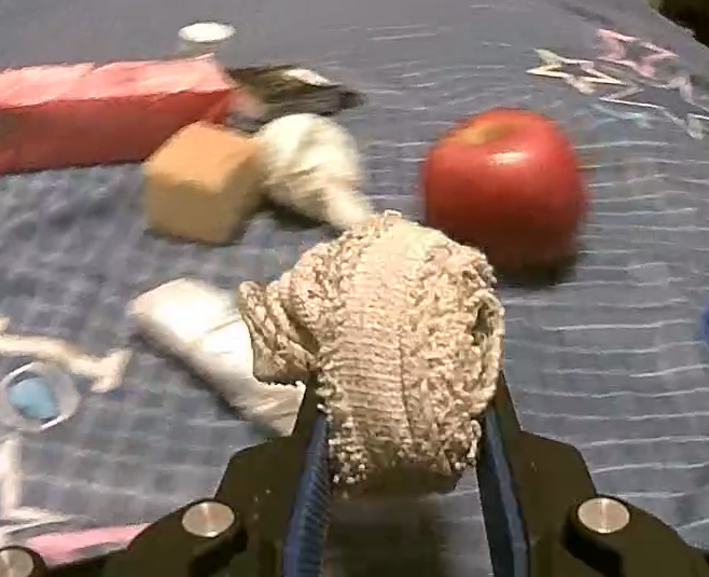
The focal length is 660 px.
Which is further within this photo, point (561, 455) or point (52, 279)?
point (52, 279)

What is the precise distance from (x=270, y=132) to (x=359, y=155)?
0.071m

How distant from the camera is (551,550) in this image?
0.248ft

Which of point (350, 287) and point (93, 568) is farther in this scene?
point (350, 287)

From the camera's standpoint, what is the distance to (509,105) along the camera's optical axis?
42.4 cm

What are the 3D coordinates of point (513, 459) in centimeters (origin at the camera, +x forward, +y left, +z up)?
(9.2, -2.2, -2.5)

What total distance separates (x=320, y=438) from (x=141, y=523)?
10.0 cm

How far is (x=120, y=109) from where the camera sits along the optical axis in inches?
12.21

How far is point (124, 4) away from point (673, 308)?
0.490 m

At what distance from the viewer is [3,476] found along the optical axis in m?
0.177

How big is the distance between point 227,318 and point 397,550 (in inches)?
3.94

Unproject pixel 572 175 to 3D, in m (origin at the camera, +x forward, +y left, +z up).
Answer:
(0.273, -0.094, 0.048)

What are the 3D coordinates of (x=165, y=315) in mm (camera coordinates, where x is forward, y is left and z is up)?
(231, 68, -10)

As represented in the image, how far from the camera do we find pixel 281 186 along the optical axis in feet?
0.973

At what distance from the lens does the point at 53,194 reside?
0.965ft

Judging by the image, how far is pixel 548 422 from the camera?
229 millimetres

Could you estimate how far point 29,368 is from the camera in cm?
21.9

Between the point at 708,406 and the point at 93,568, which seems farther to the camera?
the point at 708,406

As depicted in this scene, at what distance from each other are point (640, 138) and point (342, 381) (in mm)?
365

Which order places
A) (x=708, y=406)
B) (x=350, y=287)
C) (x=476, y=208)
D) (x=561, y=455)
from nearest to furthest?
(x=561, y=455)
(x=350, y=287)
(x=708, y=406)
(x=476, y=208)

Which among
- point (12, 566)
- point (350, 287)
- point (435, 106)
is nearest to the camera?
point (12, 566)

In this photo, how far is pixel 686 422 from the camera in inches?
8.94

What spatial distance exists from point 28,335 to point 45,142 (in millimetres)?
119
